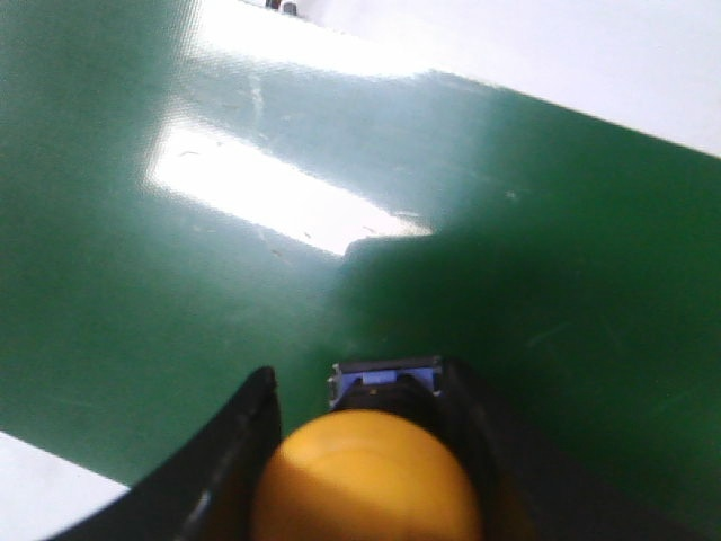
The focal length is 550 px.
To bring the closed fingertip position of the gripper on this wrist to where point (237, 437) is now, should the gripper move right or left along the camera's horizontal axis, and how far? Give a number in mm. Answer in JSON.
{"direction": "left", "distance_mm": 21}

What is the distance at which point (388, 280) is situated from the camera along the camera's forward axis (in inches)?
6.36

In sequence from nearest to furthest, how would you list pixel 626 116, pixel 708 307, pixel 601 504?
pixel 601 504, pixel 708 307, pixel 626 116

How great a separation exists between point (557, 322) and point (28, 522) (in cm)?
24.0

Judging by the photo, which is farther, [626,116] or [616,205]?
[626,116]

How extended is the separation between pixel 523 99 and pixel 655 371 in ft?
0.276

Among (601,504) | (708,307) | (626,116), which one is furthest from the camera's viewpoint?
(626,116)

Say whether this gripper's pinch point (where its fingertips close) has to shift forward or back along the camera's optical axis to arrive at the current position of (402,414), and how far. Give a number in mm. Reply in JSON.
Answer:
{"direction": "back", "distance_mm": 17}

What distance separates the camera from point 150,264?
6.62 inches

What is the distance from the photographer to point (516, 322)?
158 mm

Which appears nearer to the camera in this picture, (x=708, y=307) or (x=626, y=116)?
(x=708, y=307)

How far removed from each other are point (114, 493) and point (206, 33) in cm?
19.4

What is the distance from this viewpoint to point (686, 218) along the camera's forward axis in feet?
0.506

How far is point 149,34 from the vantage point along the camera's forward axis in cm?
16.9

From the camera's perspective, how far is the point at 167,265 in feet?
0.550

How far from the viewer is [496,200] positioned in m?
0.159

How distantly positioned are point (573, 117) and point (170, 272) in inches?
4.94

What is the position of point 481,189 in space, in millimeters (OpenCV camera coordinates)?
(36, -19, 159)

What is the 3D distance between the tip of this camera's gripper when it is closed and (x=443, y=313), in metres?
0.051

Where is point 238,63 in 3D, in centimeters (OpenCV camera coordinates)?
(-3.6, -5.8, 16.6)

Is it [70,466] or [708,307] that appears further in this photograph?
[70,466]

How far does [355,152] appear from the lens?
0.163 meters

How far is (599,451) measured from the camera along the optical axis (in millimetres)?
156

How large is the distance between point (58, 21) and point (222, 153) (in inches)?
2.62

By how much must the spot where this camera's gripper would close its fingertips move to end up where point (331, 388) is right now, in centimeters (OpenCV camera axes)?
(-0.8, -0.4, 0.2)

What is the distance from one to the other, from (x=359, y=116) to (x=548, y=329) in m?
0.082

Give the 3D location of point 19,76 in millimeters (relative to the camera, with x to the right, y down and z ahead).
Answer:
(-104, -56, 173)
